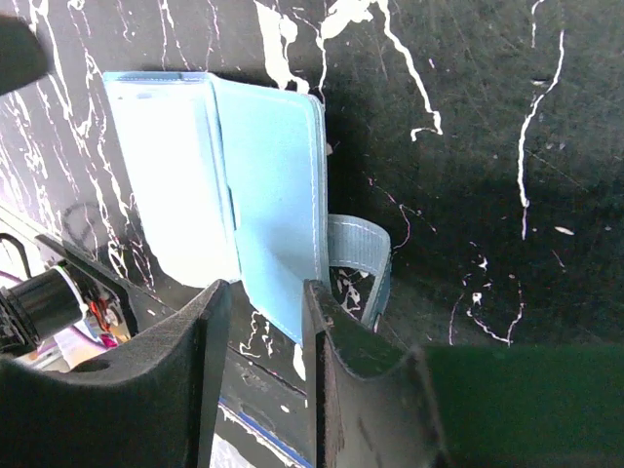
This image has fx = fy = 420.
Input: Is the spot at pixel 249,335 less than 5 in away from where the picture was taken? True or false?
Output: False.
Input: Estimate the camera's range to the spot at pixel 99,189.
Output: 12.0 in.
Input: I want to know how far the spot at pixel 88,221 is from the camera.
Output: 13.7 in.
Input: The spot at pixel 523,328 is how far from the camera?
Output: 5.4 in.
Input: How far does the spot at pixel 249,335 sit from the spot at pixel 88,221?
Output: 7.6 in.
Input: Give me the depth of the spot at pixel 74,237.
Output: 15.3 in.
Input: Report the point-to-point distance between the spot at pixel 424,342 and the spot at pixel 99,189.
Output: 10.1 in.
